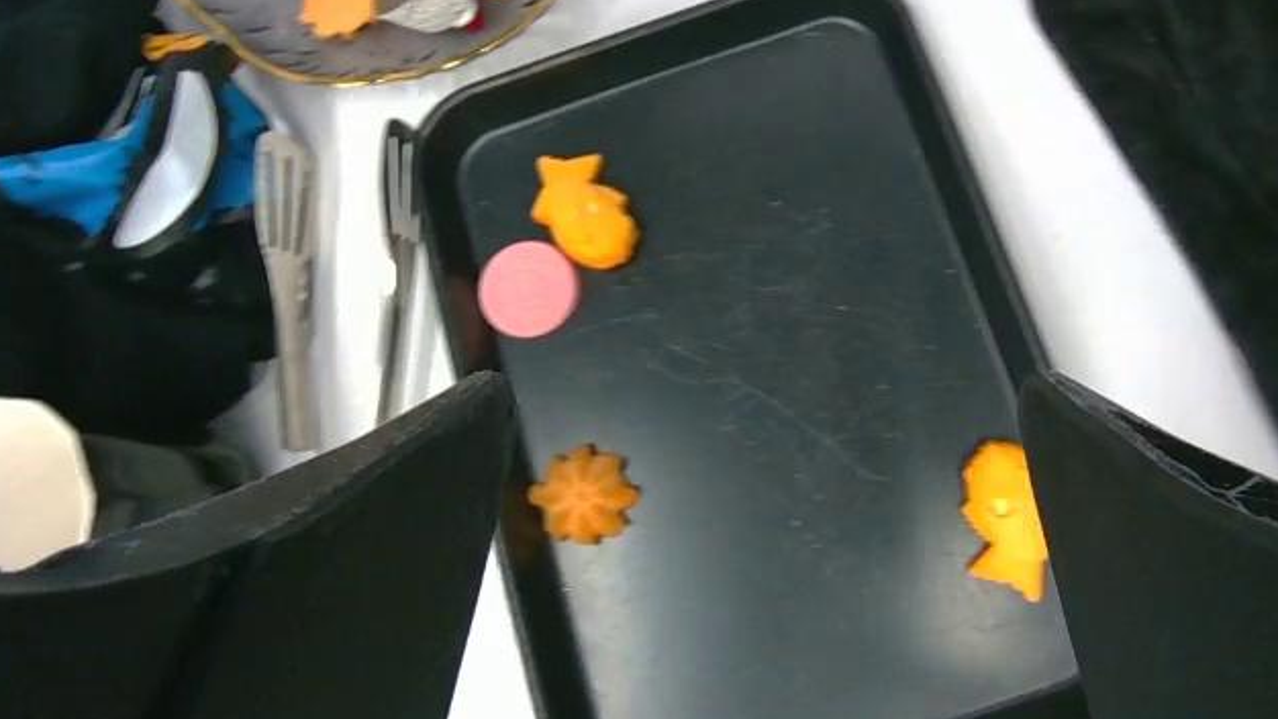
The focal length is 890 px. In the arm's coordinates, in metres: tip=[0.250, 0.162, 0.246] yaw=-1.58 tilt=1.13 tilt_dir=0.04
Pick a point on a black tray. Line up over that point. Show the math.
Black tray: pixel (774, 638)
Going straight down, the gripper lands at: (828, 458)
Gap right in the image ≈ -0.023 m
Gap up in the image ≈ -0.073 m
Image right, in the arm's axes = (cos(yaw), sin(yaw)) = (cos(-1.58), sin(-1.58)) = (-0.009, -1.000)
Image up, in the arm's axes = (-sin(yaw), cos(yaw)) = (1.000, -0.009)
Move = gap right × image right + gap up × image up = -0.023 × (-0.009, -1.000) + (-0.073) × (1.000, -0.009) = (-0.073, 0.024) m
Goal = tip + move = (0.250, 0.162) + (-0.073, 0.024) = (0.177, 0.186) m
Length of the move = √((-0.073)² + 0.024²) = 0.077 m
Lined up already (within 0.02 m)? 0.077 ≥ 0.02, so no
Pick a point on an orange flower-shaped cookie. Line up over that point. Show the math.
Orange flower-shaped cookie: pixel (582, 495)
Going straight down, the gripper lands at: (828, 458)
Gap right in the image ≈ -0.105 m
Gap up in the image ≈ -0.015 m
Image right, in the arm's axes = (cos(yaw), sin(yaw)) = (cos(-1.58), sin(-1.58)) = (-0.009, -1.000)
Image up, in the arm's axes = (-sin(yaw), cos(yaw)) = (1.000, -0.009)
Move = gap right × image right + gap up × image up = -0.105 × (-0.009, -1.000) + (-0.015) × (1.000, -0.009) = (-0.014, 0.105) m
Goal = tip + move = (0.250, 0.162) + (-0.014, 0.105) = (0.236, 0.267) m
Length of the move = √((-0.014)² + 0.105²) = 0.106 m
Lined up already (within 0.02 m)? 0.106 ≥ 0.02, so no
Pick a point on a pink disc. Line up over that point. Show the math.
Pink disc: pixel (527, 284)
Going straight down, the gripper lands at: (828, 458)
Gap right in the image ≈ -0.136 m
Gap up in the image ≈ 0.079 m
Image right, in the arm's axes = (cos(yaw), sin(yaw)) = (cos(-1.58), sin(-1.58)) = (-0.009, -1.000)
Image up, in the arm's axes = (-sin(yaw), cos(yaw)) = (1.000, -0.009)
Move = gap right × image right + gap up × image up = -0.136 × (-0.009, -1.000) + 0.079 × (1.000, -0.009) = (0.080, 0.135) m
Goal = tip + move = (0.250, 0.162) + (0.080, 0.135) = (0.330, 0.297) m
Length of the move = √(0.080² + 0.135²) = 0.157 m
Lined up already (within 0.02 m)? 0.157 ≥ 0.02, so no
